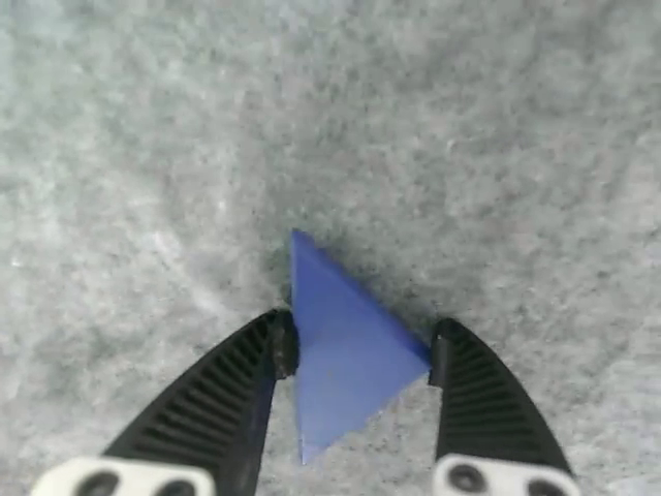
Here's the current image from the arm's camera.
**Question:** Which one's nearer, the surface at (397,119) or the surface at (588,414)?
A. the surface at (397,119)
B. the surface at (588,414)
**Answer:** A.

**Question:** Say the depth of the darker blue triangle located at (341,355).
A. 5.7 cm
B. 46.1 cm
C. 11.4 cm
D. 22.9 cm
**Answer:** C.

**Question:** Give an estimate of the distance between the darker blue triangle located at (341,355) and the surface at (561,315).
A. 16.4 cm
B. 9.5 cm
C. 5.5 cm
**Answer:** C.

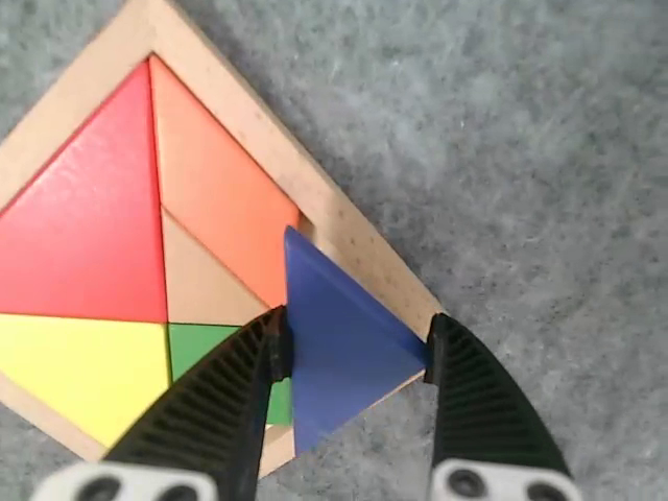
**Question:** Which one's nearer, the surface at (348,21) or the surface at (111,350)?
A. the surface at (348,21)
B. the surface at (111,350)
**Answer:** A.

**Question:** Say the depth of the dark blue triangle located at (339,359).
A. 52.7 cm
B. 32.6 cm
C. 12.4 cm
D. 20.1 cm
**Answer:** C.

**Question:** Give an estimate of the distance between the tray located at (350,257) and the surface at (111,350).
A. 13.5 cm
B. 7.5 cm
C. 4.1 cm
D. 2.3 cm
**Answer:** B.

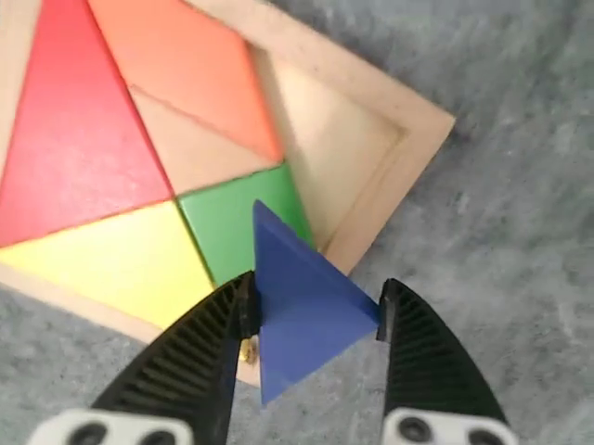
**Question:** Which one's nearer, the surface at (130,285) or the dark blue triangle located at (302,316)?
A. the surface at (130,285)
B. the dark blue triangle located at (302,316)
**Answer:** B.

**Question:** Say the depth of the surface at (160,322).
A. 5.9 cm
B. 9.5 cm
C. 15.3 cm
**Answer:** C.

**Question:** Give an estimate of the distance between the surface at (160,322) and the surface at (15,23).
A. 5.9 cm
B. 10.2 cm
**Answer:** B.

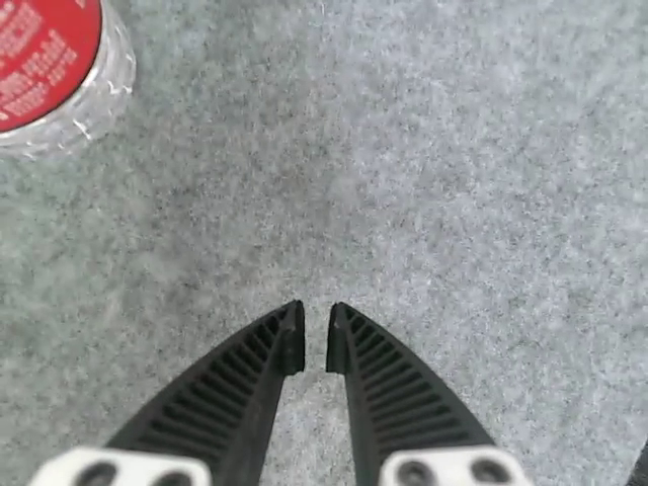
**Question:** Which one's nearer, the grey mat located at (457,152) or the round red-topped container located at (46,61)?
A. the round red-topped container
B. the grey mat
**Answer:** A.

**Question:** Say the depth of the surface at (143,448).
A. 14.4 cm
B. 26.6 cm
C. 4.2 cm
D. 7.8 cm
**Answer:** D.

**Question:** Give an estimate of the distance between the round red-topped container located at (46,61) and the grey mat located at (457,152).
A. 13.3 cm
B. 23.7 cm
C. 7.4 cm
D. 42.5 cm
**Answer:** A.

